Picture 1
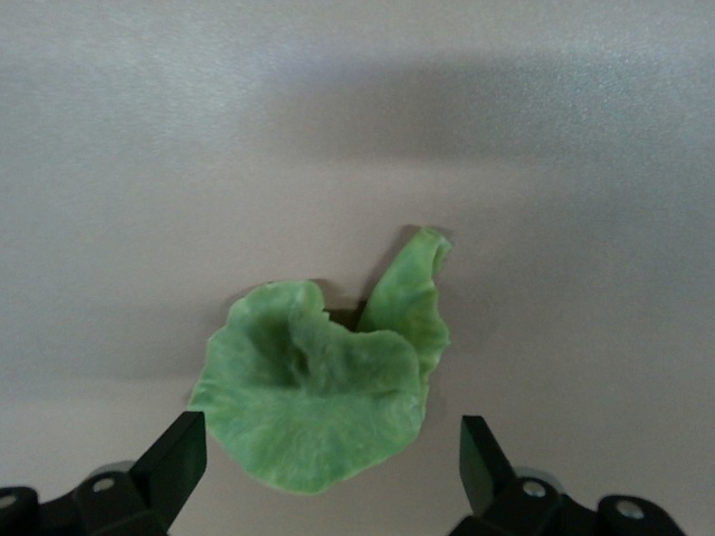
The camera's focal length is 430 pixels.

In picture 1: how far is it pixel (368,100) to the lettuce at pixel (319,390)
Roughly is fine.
about 0.11 m

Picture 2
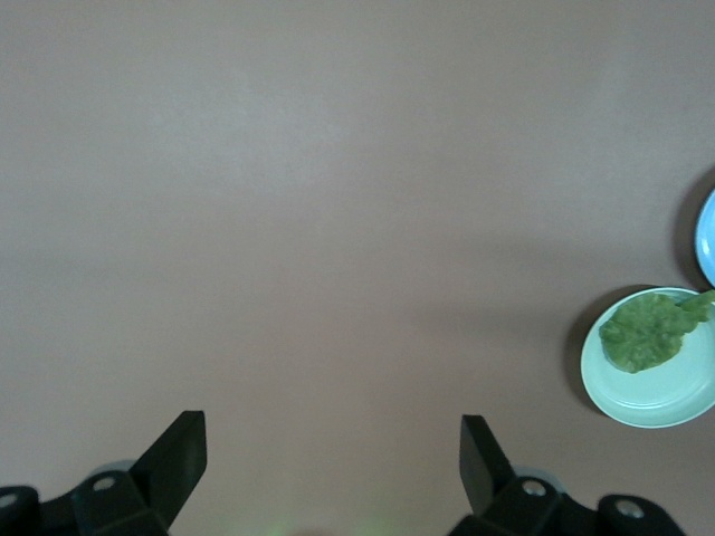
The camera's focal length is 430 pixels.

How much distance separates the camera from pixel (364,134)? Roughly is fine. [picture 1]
about 0.16 m

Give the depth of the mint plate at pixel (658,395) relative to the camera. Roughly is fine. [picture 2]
about 0.60 m

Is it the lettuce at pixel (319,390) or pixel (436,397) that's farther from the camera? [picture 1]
pixel (436,397)

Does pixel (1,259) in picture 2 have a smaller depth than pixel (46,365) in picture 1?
nope

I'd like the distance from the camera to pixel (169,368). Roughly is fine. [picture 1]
about 0.20 m

